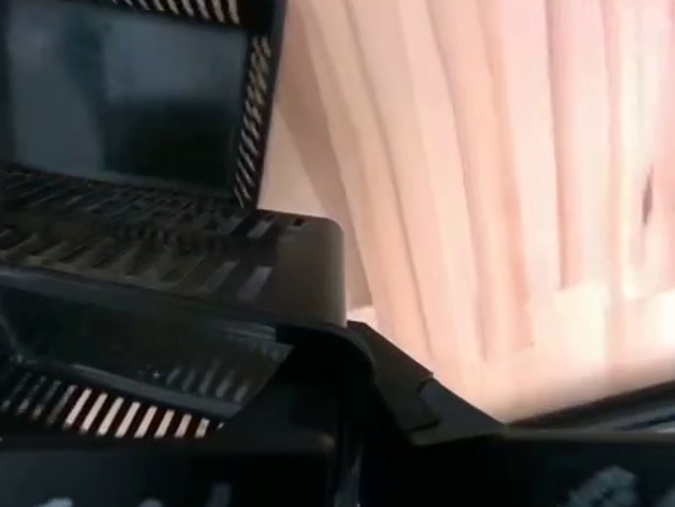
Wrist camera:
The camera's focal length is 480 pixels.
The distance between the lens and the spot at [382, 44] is 234 mm.
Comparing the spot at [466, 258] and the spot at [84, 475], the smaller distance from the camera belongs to the spot at [84, 475].
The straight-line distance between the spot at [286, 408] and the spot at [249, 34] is 206 mm.
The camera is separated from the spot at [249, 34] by 224 mm.
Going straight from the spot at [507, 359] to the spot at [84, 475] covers 308 mm.
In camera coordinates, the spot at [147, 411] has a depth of 164 mm.
